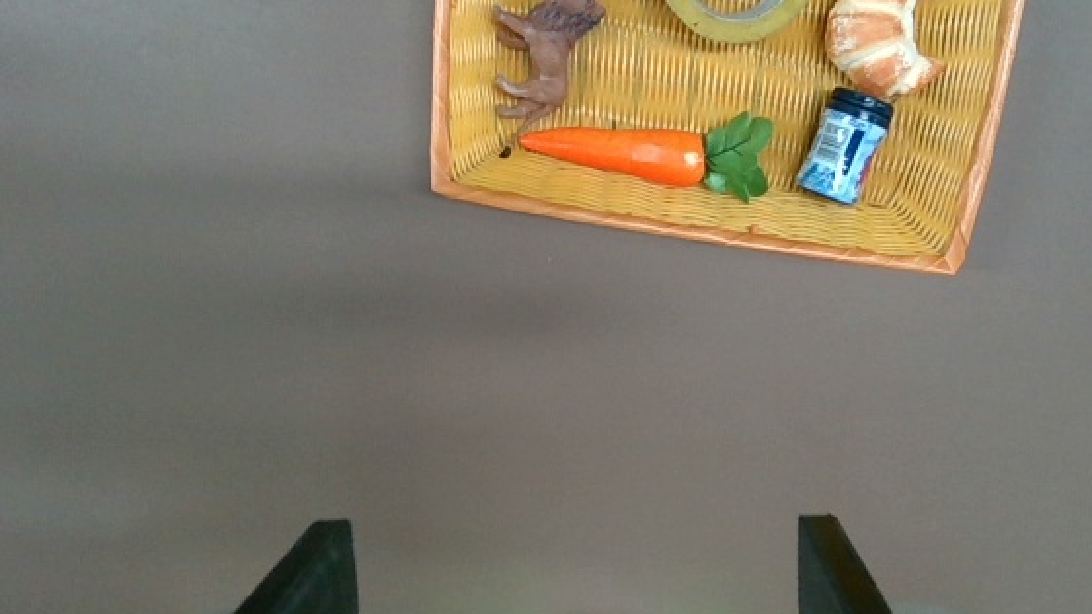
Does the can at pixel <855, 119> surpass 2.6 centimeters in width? Yes.
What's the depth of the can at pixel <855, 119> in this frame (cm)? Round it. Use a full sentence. From the lens, the can at pixel <855, 119> is about 54 centimeters away.
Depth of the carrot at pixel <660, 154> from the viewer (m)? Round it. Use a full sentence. The distance between the lens and the carrot at pixel <660, 154> is 0.57 meters.
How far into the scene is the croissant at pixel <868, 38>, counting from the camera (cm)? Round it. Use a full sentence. The distance from the camera to the croissant at pixel <868, 38> is 53 centimeters.
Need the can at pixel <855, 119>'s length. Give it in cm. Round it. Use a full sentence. A ruler laid along the can at pixel <855, 119> would read about 8 centimeters.
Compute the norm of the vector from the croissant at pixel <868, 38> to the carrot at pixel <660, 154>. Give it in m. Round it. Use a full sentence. The actual distance between the croissant at pixel <868, 38> and the carrot at pixel <660, 154> is close to 0.17 meters.
